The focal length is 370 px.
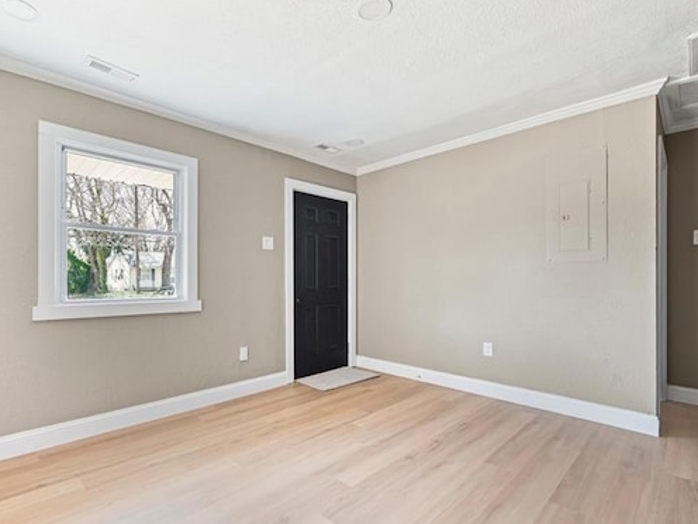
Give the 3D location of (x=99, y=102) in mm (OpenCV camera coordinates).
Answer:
(-1867, -1188, 2549)

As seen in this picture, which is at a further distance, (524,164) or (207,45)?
(524,164)

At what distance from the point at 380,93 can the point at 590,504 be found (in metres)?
2.84

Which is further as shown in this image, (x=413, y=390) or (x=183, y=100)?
(x=413, y=390)

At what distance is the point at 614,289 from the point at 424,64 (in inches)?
88.2

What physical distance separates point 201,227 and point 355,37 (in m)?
1.94

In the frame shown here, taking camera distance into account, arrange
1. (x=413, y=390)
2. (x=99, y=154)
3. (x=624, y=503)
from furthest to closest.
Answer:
1. (x=413, y=390)
2. (x=99, y=154)
3. (x=624, y=503)

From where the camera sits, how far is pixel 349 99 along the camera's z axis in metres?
2.92

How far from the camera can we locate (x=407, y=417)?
304 centimetres

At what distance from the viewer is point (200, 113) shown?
3001 mm

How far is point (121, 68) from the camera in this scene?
7.50ft

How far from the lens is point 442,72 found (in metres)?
2.61

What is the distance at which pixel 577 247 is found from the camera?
323cm

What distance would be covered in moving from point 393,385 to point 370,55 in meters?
3.06

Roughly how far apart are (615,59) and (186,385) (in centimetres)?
389

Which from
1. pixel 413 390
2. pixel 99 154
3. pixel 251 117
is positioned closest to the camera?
pixel 99 154

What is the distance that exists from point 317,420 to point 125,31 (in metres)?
2.91

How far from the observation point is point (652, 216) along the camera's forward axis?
9.64 feet

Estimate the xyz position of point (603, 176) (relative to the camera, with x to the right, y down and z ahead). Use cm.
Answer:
(197, -67, 315)

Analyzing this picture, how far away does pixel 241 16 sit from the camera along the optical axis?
1903 mm

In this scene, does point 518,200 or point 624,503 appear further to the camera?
point 518,200

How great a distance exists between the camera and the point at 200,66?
2333mm

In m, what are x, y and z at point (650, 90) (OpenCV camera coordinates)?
(2.15, -1.23, 2.94)
